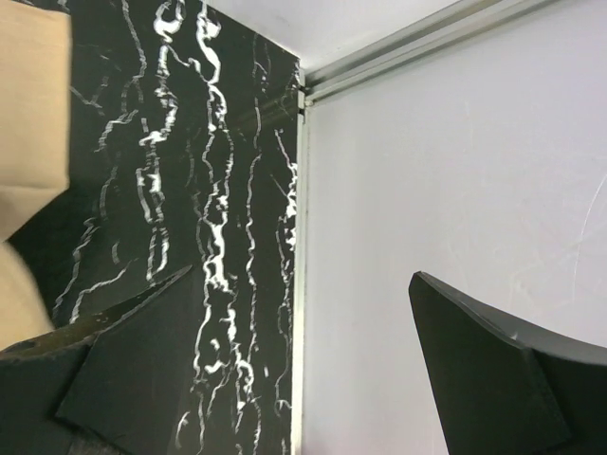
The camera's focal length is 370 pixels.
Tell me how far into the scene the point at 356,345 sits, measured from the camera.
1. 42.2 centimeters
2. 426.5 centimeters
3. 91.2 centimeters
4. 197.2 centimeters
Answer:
1
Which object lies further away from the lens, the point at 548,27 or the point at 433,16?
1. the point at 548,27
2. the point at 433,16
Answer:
2
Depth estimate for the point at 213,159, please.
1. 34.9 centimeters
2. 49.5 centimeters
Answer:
1
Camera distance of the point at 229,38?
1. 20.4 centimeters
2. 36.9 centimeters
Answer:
2
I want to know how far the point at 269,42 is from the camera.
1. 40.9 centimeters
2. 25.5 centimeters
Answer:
1
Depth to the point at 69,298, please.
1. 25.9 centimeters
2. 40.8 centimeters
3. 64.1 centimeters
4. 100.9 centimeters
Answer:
1
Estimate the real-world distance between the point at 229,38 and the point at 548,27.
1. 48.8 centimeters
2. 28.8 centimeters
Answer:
2
